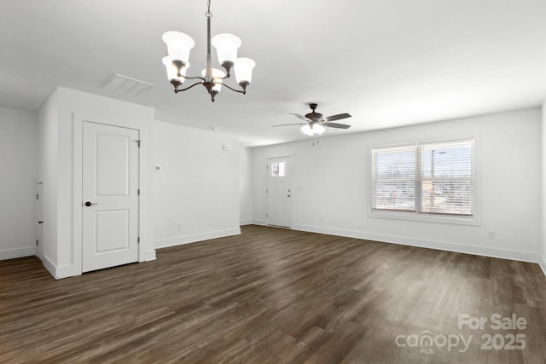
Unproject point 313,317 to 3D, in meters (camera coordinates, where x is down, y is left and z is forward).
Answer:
(1.29, -0.38, 2.45)

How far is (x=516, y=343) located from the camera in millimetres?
2086

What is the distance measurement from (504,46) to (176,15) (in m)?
2.98

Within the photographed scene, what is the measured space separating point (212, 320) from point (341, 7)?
2842 mm

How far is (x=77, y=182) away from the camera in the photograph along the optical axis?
3652mm

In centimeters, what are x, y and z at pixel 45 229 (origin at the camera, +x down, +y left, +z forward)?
(75, 359, 408)

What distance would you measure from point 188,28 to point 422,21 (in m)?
1.92

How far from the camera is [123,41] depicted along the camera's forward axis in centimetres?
238

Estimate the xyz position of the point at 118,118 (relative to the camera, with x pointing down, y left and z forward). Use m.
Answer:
(-0.98, 2.41, 4.02)

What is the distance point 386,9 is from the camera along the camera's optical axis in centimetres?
195

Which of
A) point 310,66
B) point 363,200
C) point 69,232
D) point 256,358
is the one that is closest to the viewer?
point 256,358

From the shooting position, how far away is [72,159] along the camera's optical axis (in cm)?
364

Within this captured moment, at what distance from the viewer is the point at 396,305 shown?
271cm

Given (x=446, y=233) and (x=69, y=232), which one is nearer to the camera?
(x=69, y=232)

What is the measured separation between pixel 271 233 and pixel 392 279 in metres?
3.83

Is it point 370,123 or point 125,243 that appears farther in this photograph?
point 370,123

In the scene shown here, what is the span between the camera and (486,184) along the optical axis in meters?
4.70

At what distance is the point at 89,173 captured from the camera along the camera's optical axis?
12.3ft

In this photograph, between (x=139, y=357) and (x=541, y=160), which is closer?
(x=139, y=357)

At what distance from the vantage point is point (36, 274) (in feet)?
11.9

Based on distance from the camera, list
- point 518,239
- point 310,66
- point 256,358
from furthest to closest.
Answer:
point 518,239 > point 310,66 > point 256,358

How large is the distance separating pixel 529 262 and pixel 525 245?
0.28 meters

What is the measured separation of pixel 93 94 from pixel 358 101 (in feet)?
13.0
